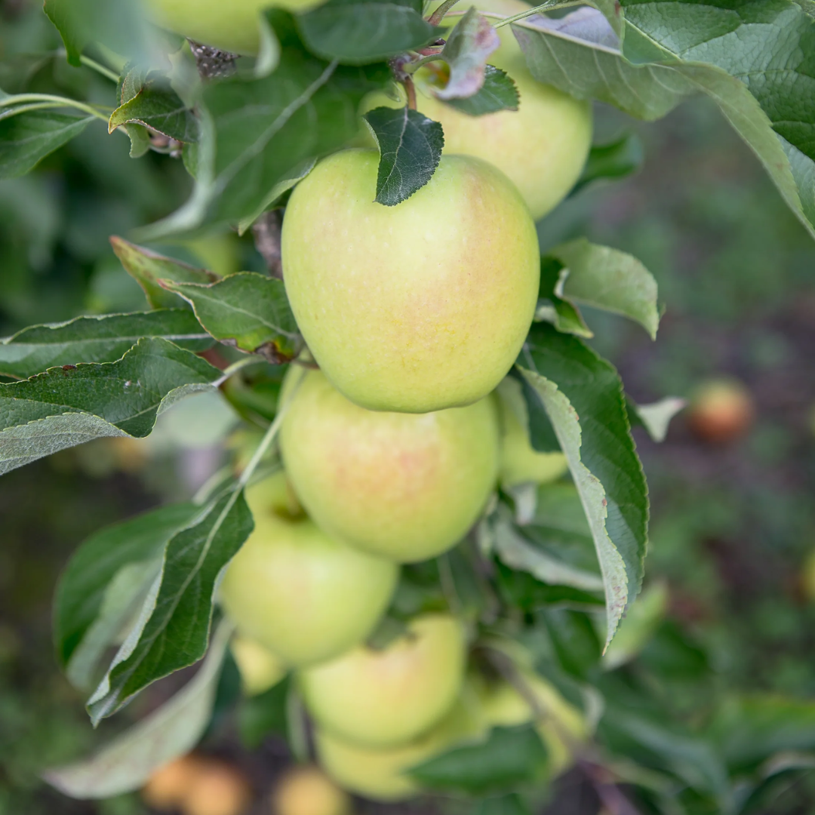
[request] quick q: the green apple near <411, 282> under 18cm from the cam?
[reply] No
[request] Distance from the leaf near <593, 453> to the surface at <437, 441> (centimeters)? Number only.
[reply] 5.9
[request] depth from camera for the leaf near <593, 453>
(Unit: centimeters) Number only.
[reply] 34.6
[request] depth from camera for the surface at <532, 87>
(Unit: centimeters) Number only.
[reply] 36.3
[request] depth from camera for the surface at <437, 441>
(Unit: centimeters) Number only.
[reply] 38.3
